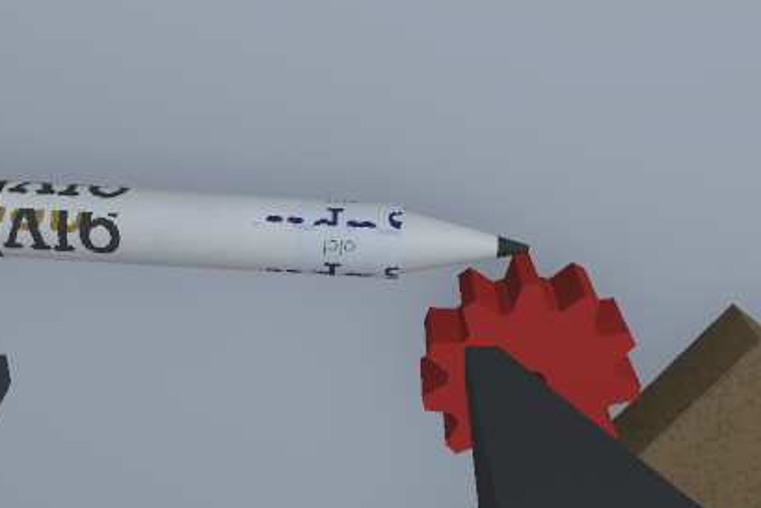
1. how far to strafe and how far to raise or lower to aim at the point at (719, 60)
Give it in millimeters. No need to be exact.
Right 91 mm, up 20 mm
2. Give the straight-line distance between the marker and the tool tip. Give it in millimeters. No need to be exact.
About 89 mm
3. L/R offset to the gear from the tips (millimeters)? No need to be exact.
Right 51 mm
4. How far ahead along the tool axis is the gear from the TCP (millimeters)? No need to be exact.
About 83 mm
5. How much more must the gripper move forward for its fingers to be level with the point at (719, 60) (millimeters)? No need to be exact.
About 99 mm
